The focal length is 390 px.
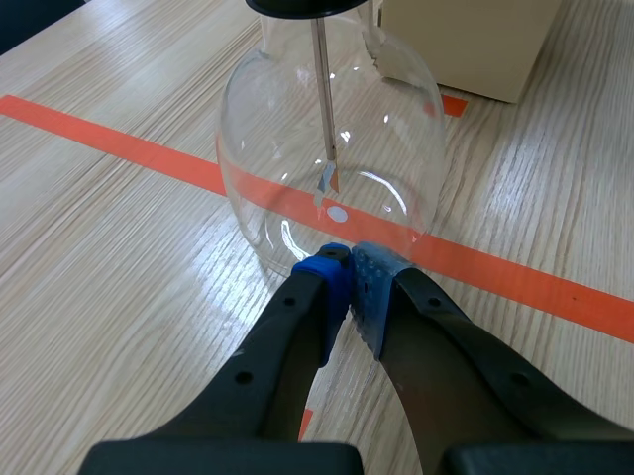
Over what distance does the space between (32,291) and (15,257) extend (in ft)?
0.09

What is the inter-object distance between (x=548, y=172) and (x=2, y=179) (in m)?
0.33

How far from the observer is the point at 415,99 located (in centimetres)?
14.0

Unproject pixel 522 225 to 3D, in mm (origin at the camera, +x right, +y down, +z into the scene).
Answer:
(102, -10, 195)

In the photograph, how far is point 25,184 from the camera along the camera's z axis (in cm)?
23.8

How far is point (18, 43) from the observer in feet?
1.19

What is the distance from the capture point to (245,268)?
19.2 centimetres

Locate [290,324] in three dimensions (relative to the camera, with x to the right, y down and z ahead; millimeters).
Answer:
(-7, 20, 98)

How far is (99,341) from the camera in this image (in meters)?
0.18

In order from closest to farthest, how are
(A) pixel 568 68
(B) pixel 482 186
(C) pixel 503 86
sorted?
(B) pixel 482 186 < (C) pixel 503 86 < (A) pixel 568 68

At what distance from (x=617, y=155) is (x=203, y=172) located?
237 mm

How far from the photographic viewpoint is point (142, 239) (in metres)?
0.21

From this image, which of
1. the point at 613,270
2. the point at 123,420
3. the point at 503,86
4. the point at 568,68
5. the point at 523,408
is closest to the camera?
the point at 523,408

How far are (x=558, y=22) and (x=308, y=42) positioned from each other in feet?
0.96

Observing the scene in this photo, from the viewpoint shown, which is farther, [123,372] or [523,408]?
[123,372]

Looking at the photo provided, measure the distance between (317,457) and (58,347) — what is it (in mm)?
175

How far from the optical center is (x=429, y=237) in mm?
195

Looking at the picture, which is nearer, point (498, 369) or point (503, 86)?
point (498, 369)

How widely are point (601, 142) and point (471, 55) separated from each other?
0.09 meters

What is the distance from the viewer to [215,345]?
0.17 m

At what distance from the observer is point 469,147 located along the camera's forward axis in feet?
0.75

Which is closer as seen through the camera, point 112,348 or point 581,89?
point 112,348

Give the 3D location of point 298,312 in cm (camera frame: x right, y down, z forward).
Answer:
(-0.6, 1.8, 10.3)
